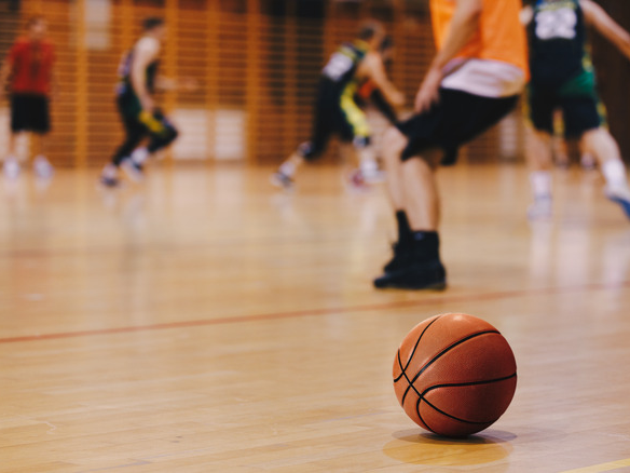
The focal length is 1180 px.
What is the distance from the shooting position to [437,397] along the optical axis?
9.58 ft

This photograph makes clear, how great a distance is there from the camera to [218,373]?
3814 millimetres

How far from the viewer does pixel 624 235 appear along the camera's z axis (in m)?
8.80

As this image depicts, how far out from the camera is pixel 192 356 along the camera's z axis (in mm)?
4100

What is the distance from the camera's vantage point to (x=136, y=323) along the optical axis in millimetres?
4811

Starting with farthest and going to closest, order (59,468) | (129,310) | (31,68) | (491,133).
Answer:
1. (491,133)
2. (31,68)
3. (129,310)
4. (59,468)

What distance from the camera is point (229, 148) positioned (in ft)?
71.8

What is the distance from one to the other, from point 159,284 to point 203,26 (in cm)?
1579

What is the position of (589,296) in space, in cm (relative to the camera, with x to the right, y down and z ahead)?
(131, 29, 565)

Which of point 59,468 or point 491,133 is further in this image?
point 491,133

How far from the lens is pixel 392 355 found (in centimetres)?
412

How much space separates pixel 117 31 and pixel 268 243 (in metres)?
12.9

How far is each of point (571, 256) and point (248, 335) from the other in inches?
134

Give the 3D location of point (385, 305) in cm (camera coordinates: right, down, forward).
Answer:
(32, 31, 535)

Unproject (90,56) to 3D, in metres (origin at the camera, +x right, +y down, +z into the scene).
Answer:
(-3.82, -3.05, 20.02)

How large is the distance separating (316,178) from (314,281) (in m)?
11.1

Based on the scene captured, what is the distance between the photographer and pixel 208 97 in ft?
70.2

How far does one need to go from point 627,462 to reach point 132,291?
138 inches

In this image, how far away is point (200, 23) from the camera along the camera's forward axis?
69.4 ft

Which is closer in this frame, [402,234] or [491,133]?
[402,234]

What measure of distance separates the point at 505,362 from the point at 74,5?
58.3ft

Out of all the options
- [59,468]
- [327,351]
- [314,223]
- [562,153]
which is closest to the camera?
[59,468]

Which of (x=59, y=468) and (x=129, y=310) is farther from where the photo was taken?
(x=129, y=310)
